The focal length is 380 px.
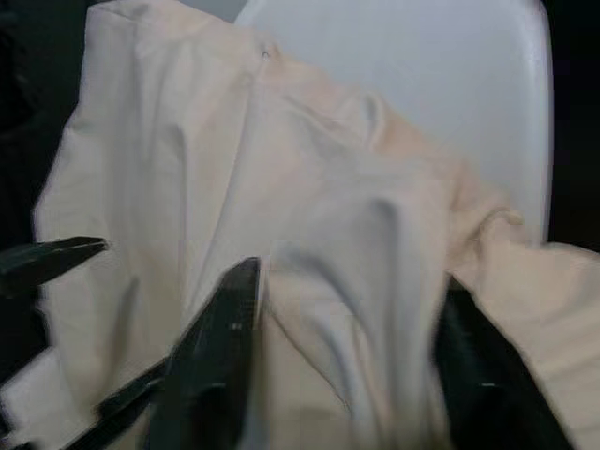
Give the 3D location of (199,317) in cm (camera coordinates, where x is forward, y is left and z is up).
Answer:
(8.3, 2.2, -2.1)

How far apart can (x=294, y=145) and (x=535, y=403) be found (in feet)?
0.397

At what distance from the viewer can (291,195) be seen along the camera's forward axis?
143 mm

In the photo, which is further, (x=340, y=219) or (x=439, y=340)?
(x=340, y=219)

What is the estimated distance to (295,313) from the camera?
9.6 cm

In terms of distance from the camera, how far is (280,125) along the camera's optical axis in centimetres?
16.6

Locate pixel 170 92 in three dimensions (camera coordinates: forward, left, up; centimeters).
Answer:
(20.6, 7.1, 7.0)

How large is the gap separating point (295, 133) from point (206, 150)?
0.045m

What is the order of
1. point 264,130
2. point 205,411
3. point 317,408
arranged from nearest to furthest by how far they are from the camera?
point 205,411 < point 317,408 < point 264,130

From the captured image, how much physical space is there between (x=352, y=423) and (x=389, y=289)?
0.031m

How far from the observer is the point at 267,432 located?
92mm

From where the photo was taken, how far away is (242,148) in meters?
0.165

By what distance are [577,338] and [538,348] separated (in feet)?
0.036

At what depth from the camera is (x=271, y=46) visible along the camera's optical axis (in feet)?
0.737

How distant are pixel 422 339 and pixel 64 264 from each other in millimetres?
167

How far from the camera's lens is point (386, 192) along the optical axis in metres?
0.090

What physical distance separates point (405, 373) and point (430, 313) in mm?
14

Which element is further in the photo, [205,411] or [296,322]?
[296,322]

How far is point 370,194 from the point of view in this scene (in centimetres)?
9.3

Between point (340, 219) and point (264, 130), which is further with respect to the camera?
point (264, 130)

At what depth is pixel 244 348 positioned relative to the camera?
0.074 meters

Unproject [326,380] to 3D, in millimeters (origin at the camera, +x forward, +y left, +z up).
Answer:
(89, -6, -37)

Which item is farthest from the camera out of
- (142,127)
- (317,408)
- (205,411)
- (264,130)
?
(142,127)
